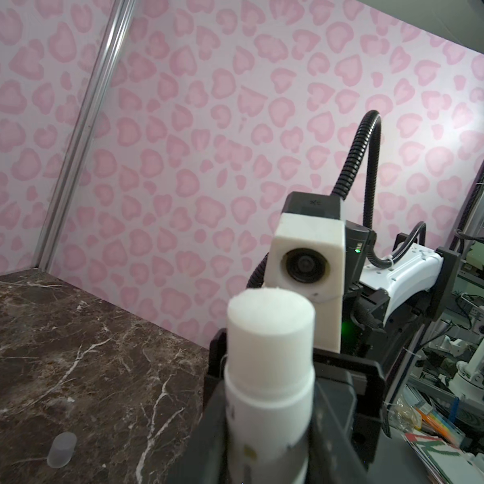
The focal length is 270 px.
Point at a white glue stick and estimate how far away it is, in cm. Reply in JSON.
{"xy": [269, 365], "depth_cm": 6.4}
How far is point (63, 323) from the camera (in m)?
0.57
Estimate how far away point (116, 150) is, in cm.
74.0
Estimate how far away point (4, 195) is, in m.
0.60
